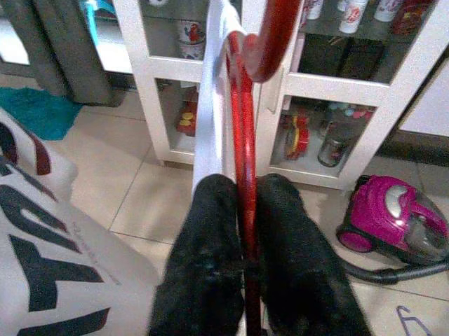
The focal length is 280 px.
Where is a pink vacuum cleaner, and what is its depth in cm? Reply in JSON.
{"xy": [391, 220], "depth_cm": 76.7}
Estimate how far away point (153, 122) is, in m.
0.906
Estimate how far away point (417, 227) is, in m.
0.761
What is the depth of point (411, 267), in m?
0.848
